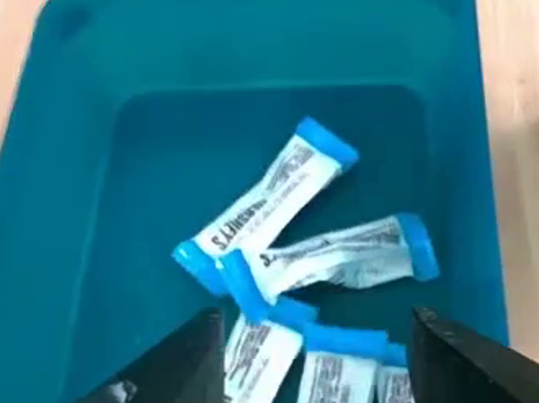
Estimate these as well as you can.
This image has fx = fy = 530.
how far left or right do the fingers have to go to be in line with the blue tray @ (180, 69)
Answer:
Looks like 6.1 cm left.
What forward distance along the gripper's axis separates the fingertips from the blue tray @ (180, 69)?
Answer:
19.2 cm from the fingertips.
